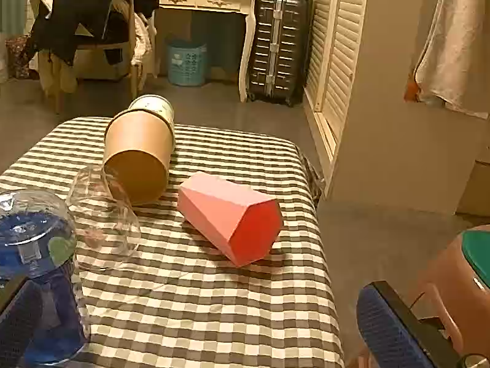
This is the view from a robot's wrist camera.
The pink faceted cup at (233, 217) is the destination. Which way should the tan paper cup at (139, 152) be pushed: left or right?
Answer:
right
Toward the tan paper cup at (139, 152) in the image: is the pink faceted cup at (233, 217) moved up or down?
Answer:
up
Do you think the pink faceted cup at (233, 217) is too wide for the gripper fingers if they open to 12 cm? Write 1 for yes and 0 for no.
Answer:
0
